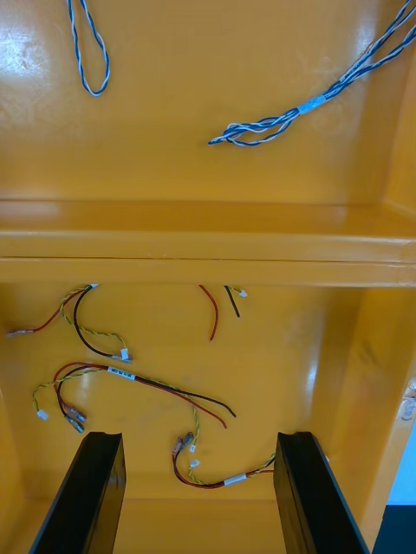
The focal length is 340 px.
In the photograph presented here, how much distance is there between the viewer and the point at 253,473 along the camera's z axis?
1.094 feet

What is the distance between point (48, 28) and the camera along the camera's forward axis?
198 millimetres

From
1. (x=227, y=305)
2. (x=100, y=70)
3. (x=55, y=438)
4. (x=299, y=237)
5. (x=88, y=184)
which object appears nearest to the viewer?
(x=299, y=237)

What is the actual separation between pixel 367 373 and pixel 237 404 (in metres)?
0.112

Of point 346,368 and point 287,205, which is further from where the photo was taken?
point 346,368

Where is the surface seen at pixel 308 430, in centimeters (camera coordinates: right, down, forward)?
(10.0, 14.3, 31.6)

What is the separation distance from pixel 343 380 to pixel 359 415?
0.030 meters

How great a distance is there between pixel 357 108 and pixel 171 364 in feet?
0.757

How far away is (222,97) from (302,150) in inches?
2.44

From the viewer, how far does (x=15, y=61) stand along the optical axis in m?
0.204

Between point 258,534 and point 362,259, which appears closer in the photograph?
point 362,259

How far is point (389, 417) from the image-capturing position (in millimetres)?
237

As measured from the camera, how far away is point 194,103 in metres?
0.213

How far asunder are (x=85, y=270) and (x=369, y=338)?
21.2cm

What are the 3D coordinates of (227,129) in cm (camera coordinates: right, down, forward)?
(1.7, -9.2, 21.4)

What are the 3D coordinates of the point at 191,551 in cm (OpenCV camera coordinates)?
(-0.9, 25.6, 31.4)

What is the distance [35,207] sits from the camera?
223mm

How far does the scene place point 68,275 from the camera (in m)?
0.189

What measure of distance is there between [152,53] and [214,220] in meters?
0.107

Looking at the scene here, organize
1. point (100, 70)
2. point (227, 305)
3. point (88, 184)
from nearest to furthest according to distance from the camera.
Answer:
1. point (100, 70)
2. point (88, 184)
3. point (227, 305)

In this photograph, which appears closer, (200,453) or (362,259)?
(362,259)

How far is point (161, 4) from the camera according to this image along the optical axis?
7.62 inches

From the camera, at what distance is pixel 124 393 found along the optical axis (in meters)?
0.297
